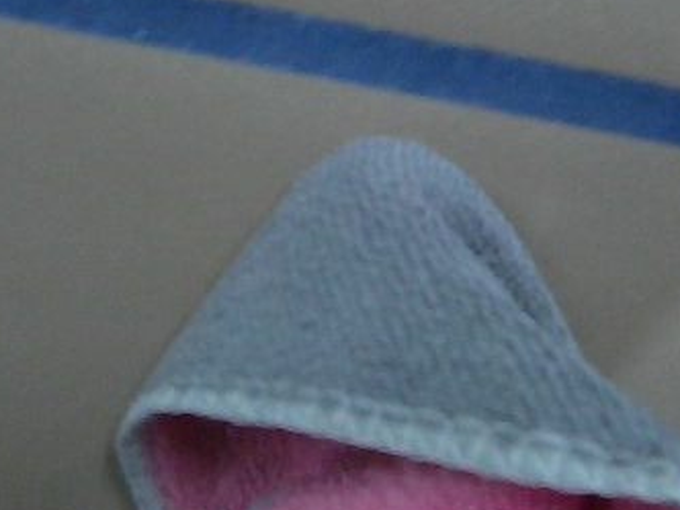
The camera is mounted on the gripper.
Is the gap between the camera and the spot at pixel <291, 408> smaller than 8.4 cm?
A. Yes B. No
B
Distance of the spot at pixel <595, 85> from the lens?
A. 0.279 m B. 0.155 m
B
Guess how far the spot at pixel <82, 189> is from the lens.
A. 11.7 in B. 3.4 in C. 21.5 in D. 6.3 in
D
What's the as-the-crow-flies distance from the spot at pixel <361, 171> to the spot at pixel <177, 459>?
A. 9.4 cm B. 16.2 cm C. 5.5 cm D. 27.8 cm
C
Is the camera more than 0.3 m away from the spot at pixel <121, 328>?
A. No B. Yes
A
